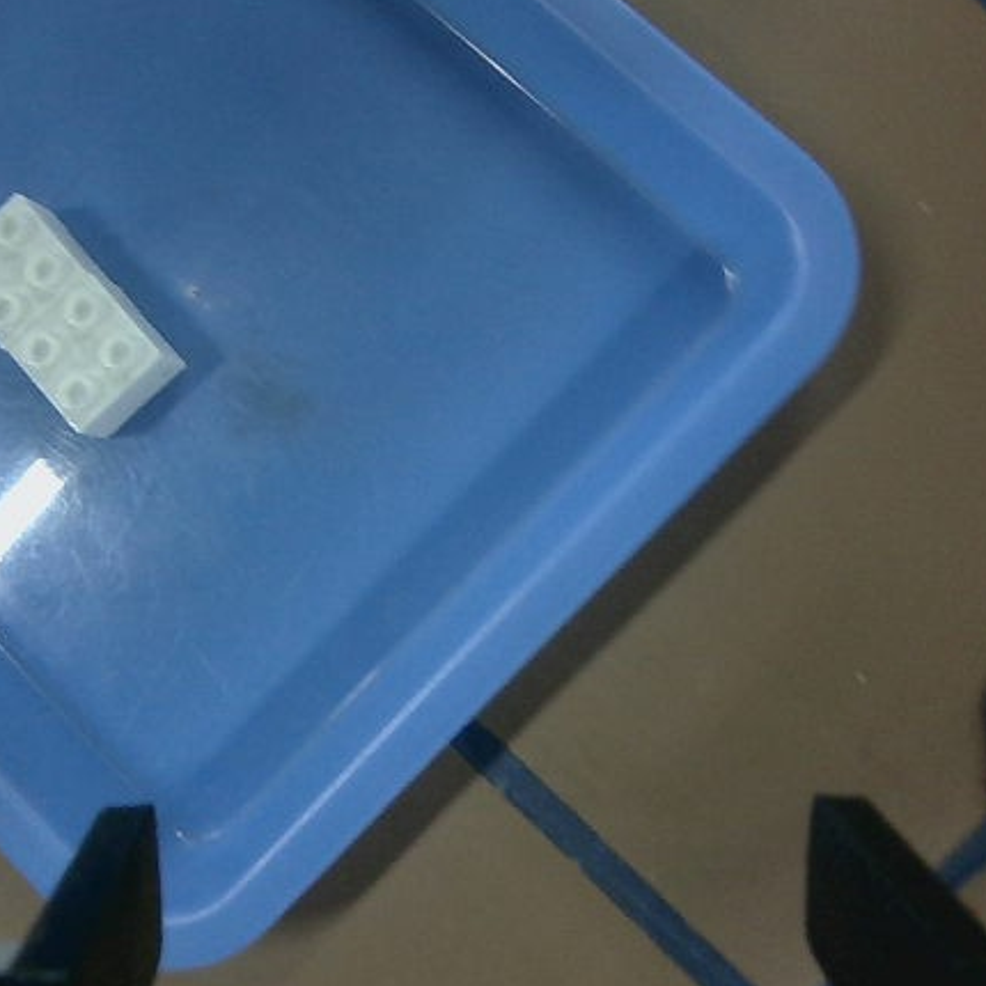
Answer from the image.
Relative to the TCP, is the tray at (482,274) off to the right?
yep

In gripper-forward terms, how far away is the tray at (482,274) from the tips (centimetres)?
Roughly 14.5 cm ahead of the tips.

